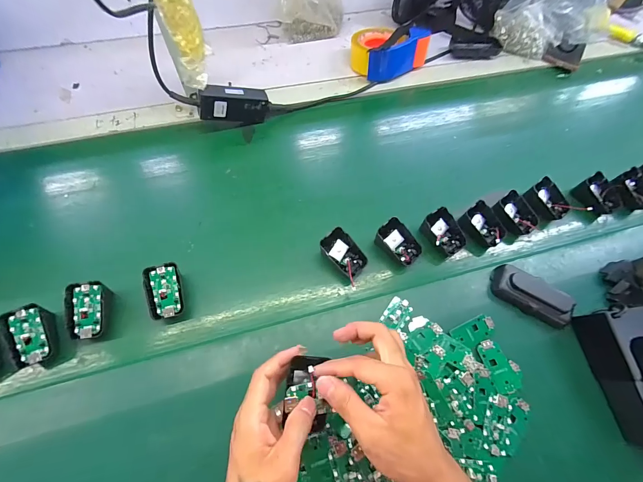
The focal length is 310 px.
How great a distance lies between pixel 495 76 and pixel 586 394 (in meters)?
0.623

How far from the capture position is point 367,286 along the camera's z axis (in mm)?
450

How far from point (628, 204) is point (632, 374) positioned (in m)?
0.302

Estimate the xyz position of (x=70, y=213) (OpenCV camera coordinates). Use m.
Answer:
(-0.501, -0.056, 0.619)

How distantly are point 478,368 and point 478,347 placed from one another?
1.11 inches

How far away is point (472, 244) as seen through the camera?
49.0 centimetres

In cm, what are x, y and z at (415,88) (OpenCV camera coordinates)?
(20.1, -32.6, 66.0)

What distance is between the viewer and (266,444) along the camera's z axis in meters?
0.257

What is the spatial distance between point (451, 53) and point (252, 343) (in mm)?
736

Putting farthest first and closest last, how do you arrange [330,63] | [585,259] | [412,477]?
[330,63] > [585,259] > [412,477]

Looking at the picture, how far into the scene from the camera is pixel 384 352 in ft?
0.948

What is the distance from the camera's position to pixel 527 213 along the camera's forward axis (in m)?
0.495

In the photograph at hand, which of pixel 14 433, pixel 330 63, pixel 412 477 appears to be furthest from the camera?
pixel 330 63

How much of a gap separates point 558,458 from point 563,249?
28.6cm

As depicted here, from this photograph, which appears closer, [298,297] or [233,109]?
[298,297]

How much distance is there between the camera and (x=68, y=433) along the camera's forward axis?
1.152ft

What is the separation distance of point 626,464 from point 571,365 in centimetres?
11.5

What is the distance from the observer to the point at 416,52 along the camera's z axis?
0.628 m

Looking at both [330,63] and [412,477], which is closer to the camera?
[412,477]

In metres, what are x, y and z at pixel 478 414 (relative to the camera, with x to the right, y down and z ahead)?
(0.188, 0.208, 0.371)

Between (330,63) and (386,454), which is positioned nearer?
(386,454)

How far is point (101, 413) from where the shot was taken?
0.359 metres

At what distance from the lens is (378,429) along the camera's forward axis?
24.6 cm
